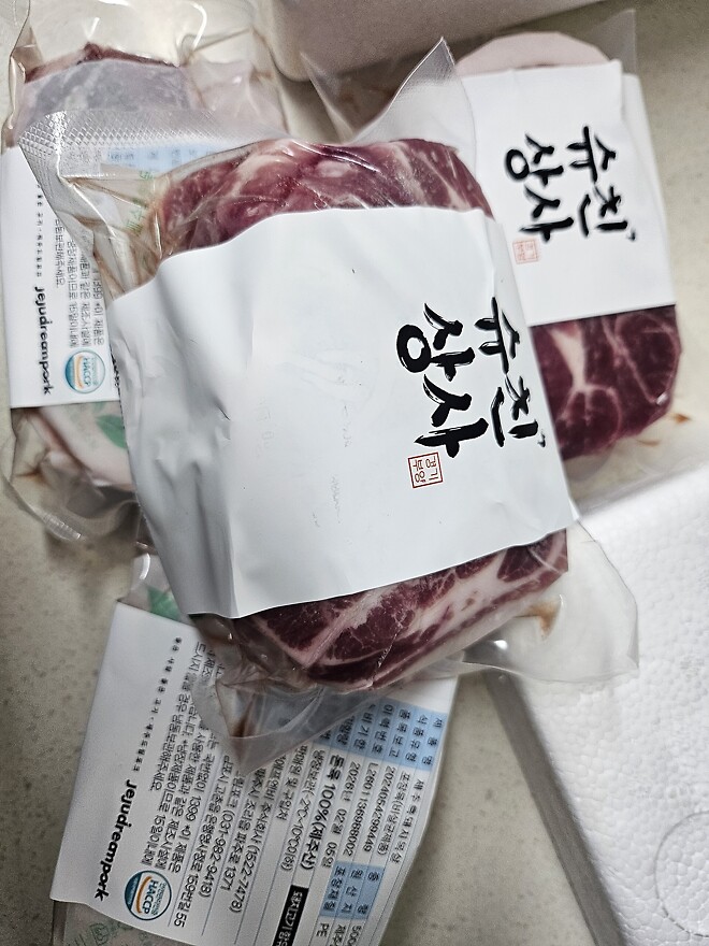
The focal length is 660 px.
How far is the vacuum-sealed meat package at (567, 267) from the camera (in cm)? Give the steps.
Endpoints: (503, 36), (573, 486)
Actual span ≈ 19.2 cm
Apparent span = √((573 - 503)² + (486 - 36)²) = 455 px
Distance from the camera = focal length · actual span / apparent span = 660 · 19.2 / 455 = 27.9 cm
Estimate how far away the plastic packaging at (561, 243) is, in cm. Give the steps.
Endpoints: (487, 43), (590, 514)
Actual span ≈ 20.3 cm
Apparent span = √((590 - 487)² + (514 - 43)²) = 482 px
Distance from the camera = focal length · actual span / apparent span = 660 · 20.3 / 482 = 27.8 cm
